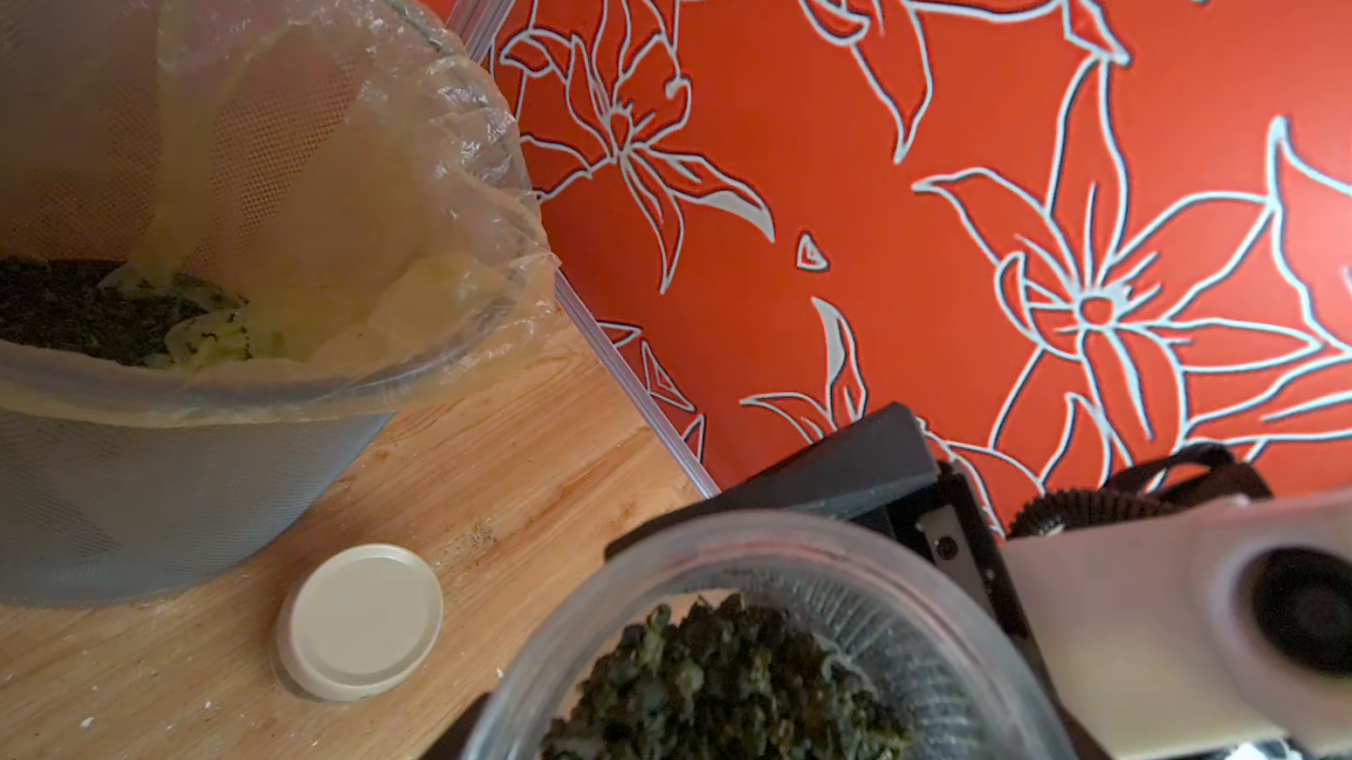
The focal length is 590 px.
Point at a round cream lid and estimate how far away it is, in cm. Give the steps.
Pixel: (362, 614)
Opposite edges: (312, 573), (410, 672)
Apparent size = sqrt((410 - 312)**2 + (672 - 573)**2) = 139 px
Physical size ~ 7.9 cm
Depth = focal length * physical size / apparent size = 590 * 7.9 / 139 = 33.5 cm
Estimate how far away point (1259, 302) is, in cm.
49.5
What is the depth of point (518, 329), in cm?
26.8
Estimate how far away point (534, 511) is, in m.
0.550
